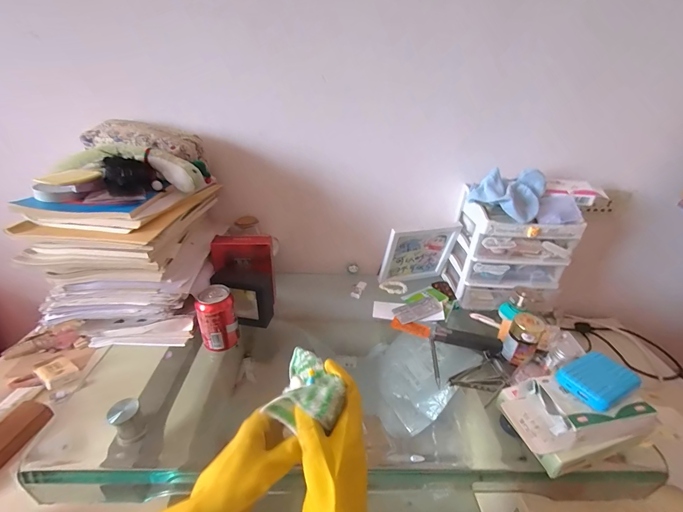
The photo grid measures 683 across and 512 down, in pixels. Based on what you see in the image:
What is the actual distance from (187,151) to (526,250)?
0.711 meters

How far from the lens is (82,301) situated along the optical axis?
0.511 m

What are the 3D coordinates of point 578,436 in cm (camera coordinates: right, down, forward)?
(31.3, 23.9, 41.8)

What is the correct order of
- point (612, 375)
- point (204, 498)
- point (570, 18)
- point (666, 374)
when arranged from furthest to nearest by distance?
point (666, 374), point (570, 18), point (612, 375), point (204, 498)

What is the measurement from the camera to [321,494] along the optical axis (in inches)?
11.95

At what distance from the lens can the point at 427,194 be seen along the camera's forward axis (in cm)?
88.2

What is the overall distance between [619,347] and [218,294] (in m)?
0.982

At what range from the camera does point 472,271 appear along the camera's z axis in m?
0.678

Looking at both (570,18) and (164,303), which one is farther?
(570,18)

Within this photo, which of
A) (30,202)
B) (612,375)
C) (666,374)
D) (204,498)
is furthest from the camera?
(666,374)

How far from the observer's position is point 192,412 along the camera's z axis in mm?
628

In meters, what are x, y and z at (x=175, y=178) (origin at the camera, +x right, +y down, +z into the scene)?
(-0.290, -0.136, 0.552)

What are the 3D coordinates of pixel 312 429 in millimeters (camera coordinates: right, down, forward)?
(-30, 184, 334)

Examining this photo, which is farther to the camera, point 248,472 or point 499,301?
point 499,301

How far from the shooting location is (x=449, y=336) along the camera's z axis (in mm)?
613

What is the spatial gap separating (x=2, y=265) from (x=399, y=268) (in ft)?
3.657

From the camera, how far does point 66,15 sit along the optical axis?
0.356m

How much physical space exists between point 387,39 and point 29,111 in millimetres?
632

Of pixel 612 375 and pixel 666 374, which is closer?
pixel 612 375

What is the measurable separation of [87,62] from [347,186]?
0.519 metres

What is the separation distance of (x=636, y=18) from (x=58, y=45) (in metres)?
0.980

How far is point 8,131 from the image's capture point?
1.971ft

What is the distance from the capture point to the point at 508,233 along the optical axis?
2.081 ft
